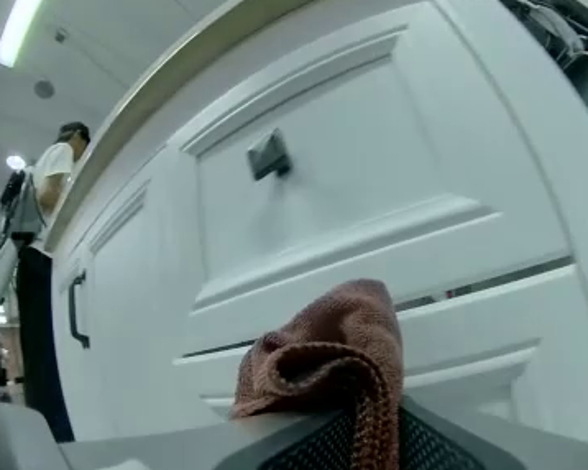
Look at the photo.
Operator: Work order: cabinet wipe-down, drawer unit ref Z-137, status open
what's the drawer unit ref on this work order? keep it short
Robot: Z-137
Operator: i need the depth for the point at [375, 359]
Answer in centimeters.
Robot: That's 7.3cm.
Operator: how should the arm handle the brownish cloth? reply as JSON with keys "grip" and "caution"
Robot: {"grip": "pinch a fold firmly, fabric is soft so it won't be crushed", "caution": "keep loose ends from snagging on the drawer hardware"}
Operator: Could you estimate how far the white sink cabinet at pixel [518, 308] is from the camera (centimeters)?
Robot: The camera is 7.8cm from the white sink cabinet at pixel [518, 308].
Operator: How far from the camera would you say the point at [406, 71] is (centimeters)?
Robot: 14.4cm or so.
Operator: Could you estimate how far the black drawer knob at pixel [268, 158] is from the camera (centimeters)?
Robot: Around 16.9cm.
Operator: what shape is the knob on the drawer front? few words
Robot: roughly square, with a faceted face
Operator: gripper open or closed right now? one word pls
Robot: Closed
